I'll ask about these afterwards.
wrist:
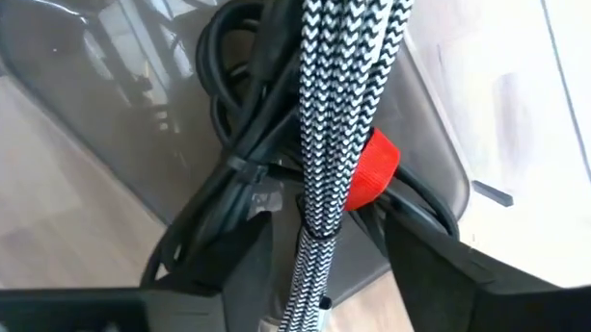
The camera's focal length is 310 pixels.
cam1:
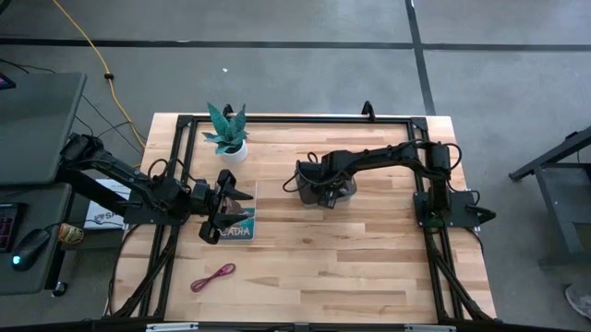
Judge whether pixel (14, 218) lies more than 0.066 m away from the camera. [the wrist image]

Yep

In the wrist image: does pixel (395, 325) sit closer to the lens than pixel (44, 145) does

Nope

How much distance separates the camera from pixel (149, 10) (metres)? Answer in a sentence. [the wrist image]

The camera depth at pixel (149, 10) is 0.102 m.

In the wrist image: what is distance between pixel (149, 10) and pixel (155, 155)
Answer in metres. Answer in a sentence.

Pixel (149, 10) and pixel (155, 155) are 0.049 m apart.

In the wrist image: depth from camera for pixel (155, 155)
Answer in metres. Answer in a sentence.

The depth of pixel (155, 155) is 0.117 m.

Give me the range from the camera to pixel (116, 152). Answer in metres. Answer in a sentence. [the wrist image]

In camera coordinates, pixel (116, 152) has a depth of 0.114 m.

